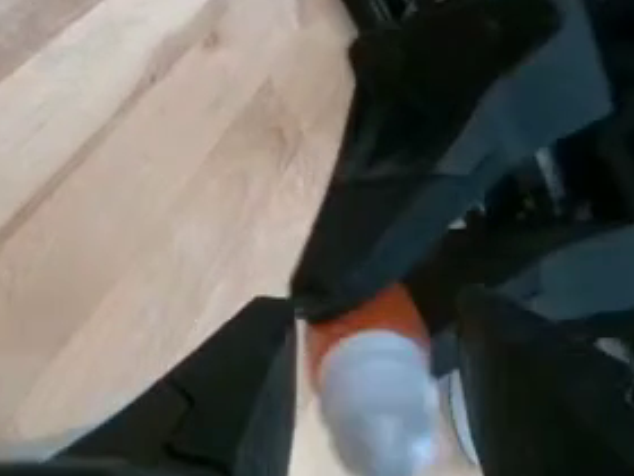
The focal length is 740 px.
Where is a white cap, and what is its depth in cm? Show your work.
Pixel: (377, 384)
Opposite edges: (329, 430), (438, 399)
Apparent size = √((438 − 329)² + (430 − 399)²) = 113 px
Physical size ≈ 1.7 cm
Depth = focal length × physical size / apparent size = 740 × 1.7 / 113 = 11.1 cm
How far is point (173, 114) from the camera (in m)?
0.37
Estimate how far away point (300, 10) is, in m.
0.49
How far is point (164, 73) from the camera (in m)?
0.37
